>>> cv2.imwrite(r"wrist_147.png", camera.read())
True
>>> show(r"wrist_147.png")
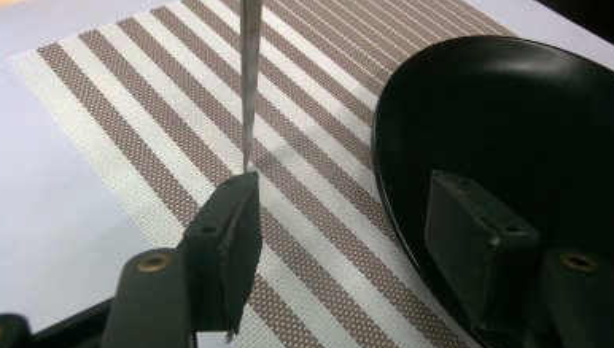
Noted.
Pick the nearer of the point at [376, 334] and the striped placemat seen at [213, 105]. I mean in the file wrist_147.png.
The point at [376, 334]
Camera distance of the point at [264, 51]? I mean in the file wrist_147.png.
22.0 cm
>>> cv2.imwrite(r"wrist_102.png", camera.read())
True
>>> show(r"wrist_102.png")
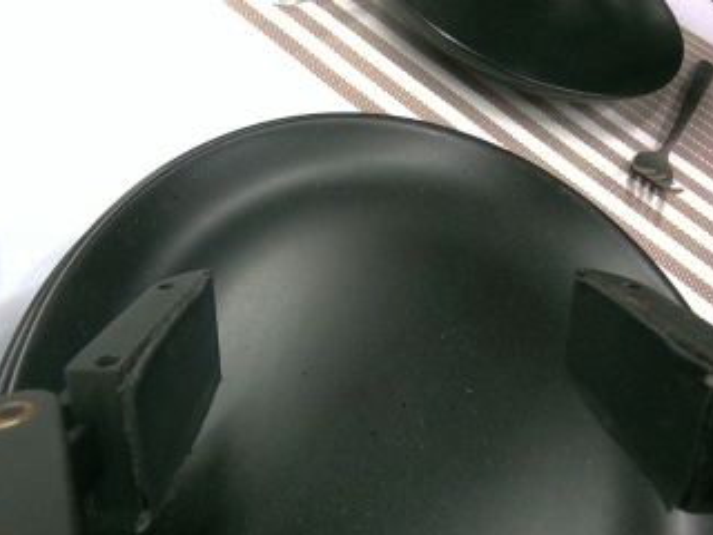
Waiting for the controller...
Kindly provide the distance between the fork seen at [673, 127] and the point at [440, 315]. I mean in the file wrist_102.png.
23.2 cm
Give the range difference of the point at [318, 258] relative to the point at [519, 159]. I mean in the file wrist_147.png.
-3.9 cm
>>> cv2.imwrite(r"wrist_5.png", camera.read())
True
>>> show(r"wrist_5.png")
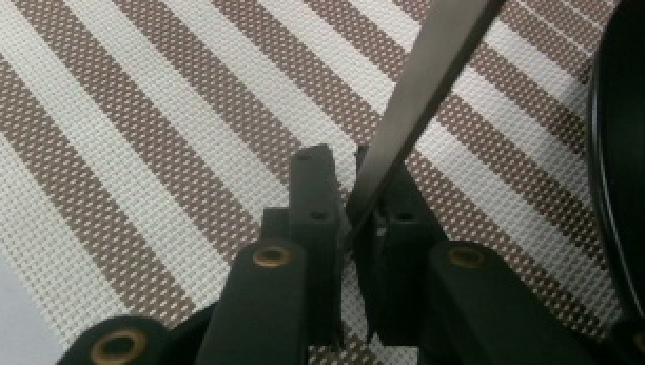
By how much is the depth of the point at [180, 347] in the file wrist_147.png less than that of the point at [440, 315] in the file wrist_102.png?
12.3 cm
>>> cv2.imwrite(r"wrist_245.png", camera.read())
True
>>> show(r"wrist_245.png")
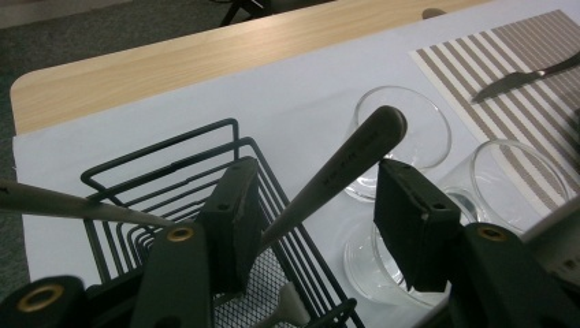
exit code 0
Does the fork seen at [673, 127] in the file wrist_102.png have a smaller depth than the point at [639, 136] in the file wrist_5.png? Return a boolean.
False
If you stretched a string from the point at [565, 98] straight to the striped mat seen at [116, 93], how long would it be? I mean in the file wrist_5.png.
12.9 cm
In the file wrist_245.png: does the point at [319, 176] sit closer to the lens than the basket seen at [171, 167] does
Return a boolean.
True
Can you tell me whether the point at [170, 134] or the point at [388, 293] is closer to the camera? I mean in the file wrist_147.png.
The point at [388, 293]
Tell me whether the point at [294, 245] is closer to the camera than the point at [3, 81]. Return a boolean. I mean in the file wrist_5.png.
True
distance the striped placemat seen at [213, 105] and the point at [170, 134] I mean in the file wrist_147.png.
2.9 cm
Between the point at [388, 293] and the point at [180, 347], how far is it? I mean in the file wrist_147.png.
12.1 cm
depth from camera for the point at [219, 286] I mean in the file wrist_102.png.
15.5 cm
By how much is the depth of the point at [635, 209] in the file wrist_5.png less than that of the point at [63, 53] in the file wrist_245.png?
101.3 cm
